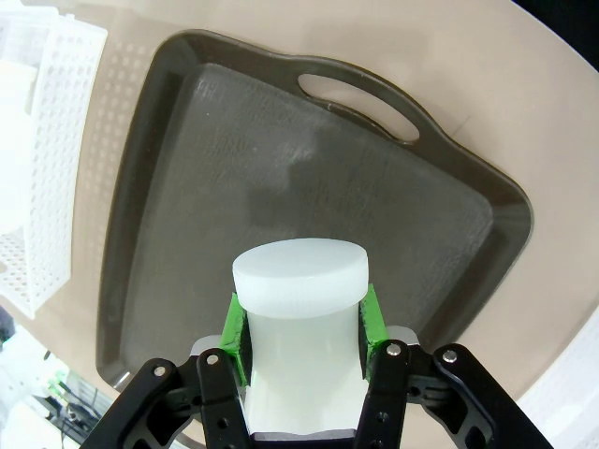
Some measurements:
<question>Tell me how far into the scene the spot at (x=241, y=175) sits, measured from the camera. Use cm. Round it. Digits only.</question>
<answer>24</answer>
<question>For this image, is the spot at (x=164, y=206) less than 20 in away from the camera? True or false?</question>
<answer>True</answer>
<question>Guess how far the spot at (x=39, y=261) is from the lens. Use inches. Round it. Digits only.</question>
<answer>10</answer>
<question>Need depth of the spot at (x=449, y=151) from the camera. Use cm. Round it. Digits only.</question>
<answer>19</answer>
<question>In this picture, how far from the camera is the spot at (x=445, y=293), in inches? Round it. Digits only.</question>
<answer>10</answer>
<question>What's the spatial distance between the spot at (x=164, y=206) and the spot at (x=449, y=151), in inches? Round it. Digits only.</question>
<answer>9</answer>
